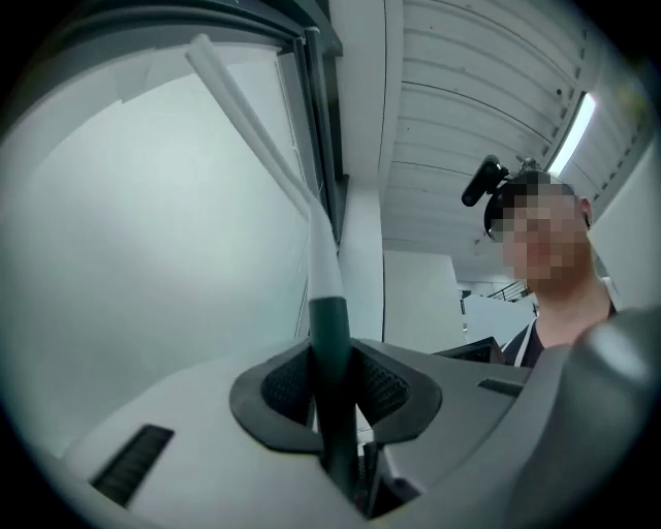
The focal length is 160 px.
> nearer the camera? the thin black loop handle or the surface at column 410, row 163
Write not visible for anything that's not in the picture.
not visible
